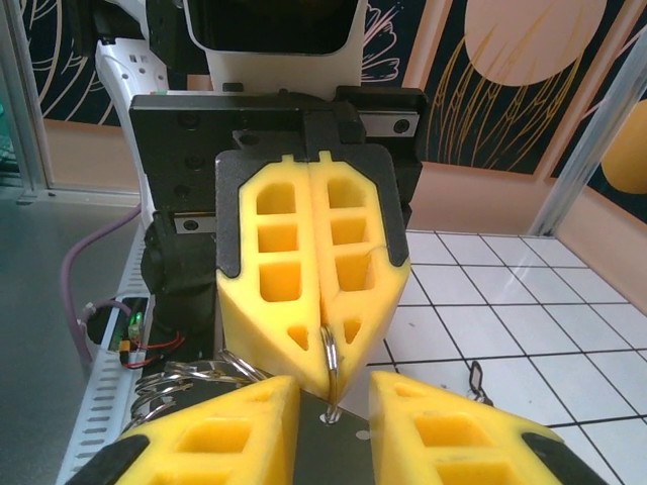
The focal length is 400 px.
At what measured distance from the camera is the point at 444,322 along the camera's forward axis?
0.566m

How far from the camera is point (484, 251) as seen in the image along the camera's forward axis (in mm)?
758

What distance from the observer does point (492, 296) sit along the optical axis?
642mm

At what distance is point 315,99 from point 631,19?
2.759 ft

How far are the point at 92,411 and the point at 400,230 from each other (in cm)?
38.5

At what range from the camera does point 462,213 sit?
859 millimetres

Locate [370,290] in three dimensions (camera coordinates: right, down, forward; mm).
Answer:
(12, 11, 102)

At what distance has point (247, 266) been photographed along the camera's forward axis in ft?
0.325

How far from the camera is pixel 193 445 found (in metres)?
0.068

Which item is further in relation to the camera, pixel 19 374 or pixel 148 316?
pixel 148 316

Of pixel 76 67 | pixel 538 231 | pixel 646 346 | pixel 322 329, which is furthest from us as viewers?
pixel 538 231

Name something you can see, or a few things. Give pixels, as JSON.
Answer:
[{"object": "flat dark key", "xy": [339, 445]}, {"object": "thin metal split ring", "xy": [331, 356]}]

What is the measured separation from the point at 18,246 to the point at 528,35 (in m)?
0.849

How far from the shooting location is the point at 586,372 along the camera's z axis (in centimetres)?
53.9

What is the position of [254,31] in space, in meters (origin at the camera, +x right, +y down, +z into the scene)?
(-0.020, -0.062, 0.115)

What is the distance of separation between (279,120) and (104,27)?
0.376 meters

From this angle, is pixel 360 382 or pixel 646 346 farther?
pixel 646 346

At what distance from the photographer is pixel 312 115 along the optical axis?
0.404ft
